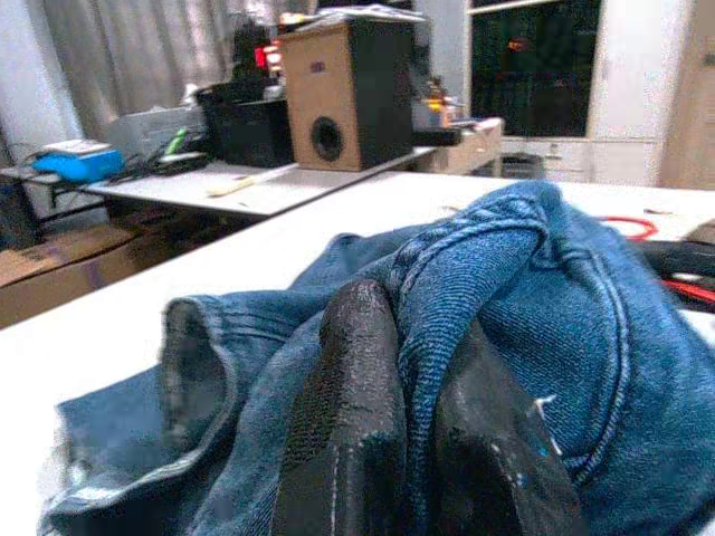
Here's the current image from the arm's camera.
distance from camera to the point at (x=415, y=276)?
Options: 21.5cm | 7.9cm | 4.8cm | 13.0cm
7.9cm

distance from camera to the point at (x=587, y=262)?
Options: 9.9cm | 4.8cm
9.9cm

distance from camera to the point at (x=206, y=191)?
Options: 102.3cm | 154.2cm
102.3cm

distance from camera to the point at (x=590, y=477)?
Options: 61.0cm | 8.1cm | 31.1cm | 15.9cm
8.1cm

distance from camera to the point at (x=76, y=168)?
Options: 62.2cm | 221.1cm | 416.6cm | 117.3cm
117.3cm

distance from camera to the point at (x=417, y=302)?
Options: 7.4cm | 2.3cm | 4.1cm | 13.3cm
7.4cm

